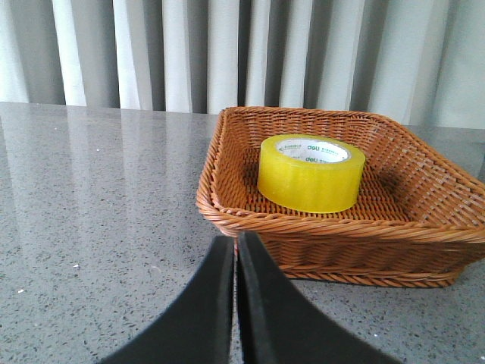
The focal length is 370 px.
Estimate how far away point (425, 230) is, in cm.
24.7
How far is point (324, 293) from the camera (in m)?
0.28
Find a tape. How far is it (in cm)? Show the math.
Position in the image: (311, 174)
Edges: (259, 167), (360, 180)
Span in the image = sqrt((360 - 259)**2 + (180 - 167)**2) = 102 px
Actual span ~ 10.4 cm
Distance from the camera = focal length * actual span / span in the image = 370 * 10.4 / 102 = 37.7 cm
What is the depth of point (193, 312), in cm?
7.2
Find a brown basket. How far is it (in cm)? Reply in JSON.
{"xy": [413, 229], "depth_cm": 24.6}
